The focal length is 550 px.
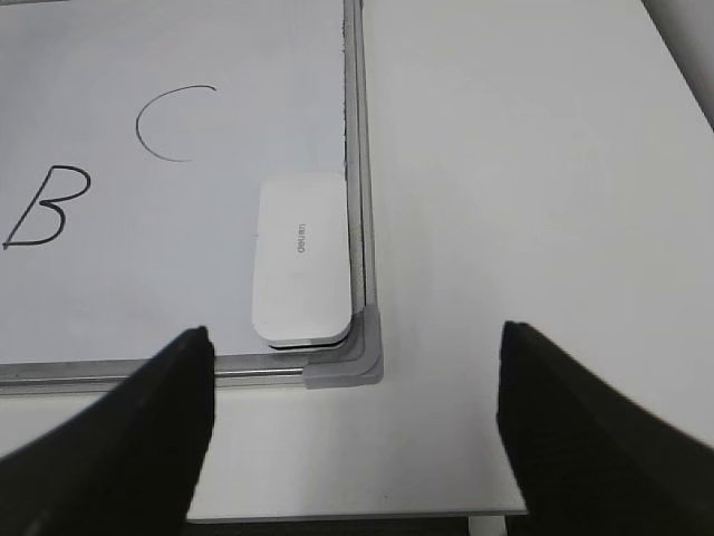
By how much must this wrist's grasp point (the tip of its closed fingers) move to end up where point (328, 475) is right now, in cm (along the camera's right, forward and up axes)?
(-1.6, 18.5, -10.1)

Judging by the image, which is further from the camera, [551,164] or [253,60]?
[253,60]

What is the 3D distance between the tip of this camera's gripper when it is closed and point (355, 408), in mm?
216

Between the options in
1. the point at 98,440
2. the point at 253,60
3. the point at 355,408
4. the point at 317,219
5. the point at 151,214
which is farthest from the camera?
the point at 253,60

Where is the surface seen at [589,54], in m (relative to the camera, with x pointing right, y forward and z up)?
(0.209, 0.500, 0.175)

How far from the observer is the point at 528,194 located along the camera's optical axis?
0.412 meters

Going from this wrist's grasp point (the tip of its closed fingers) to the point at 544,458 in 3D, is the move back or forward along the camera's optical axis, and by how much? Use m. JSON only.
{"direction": "back", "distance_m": 0.024}

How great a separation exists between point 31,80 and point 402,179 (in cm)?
35.8

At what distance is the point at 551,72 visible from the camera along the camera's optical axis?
490mm

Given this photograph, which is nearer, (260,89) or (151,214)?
(151,214)

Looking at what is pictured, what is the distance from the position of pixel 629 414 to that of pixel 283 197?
32.0 cm

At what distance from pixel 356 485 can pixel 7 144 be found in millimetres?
396

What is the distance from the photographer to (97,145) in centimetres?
45.4

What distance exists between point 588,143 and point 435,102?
0.129 m

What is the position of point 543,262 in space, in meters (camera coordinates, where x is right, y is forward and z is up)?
(0.126, 0.377, -0.011)

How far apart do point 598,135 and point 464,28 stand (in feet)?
0.578

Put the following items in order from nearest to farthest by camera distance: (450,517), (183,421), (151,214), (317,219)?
(183,421) < (450,517) < (317,219) < (151,214)

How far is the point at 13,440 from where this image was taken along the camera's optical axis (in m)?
0.325

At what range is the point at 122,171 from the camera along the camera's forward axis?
436 millimetres

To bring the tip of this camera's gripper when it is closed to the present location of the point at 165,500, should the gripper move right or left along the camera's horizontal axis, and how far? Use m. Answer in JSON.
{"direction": "left", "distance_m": 0.031}

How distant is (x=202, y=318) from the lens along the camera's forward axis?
1.173ft

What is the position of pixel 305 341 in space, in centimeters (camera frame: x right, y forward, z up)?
(-3.1, 31.4, -5.4)

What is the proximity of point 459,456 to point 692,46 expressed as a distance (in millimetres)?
443

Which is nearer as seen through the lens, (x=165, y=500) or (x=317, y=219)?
(x=165, y=500)

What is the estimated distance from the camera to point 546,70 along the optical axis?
491 mm

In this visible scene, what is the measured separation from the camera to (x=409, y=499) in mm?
297

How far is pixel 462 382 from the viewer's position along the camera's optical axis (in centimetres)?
33.2
